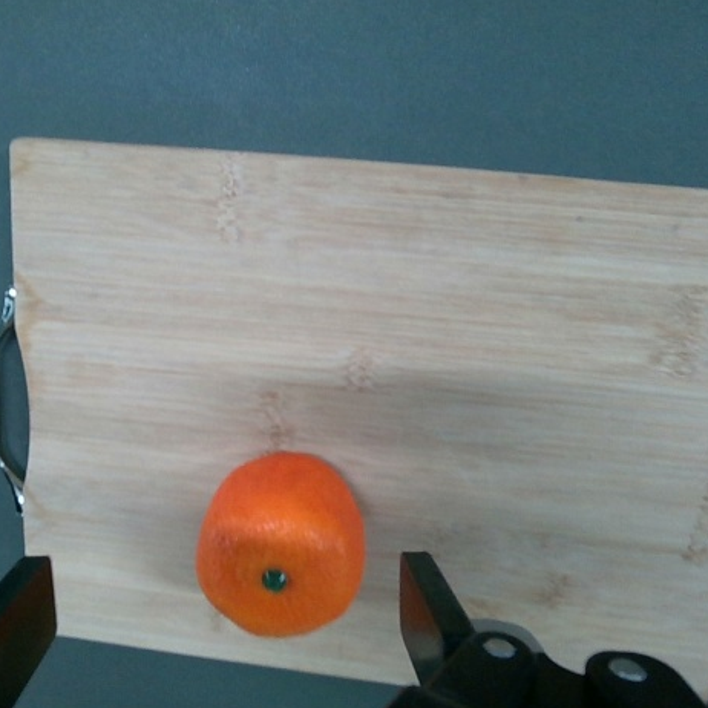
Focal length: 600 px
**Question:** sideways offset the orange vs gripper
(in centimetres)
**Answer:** Right by 1.6 cm

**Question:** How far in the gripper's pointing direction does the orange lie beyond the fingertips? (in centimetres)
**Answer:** 5.4 cm

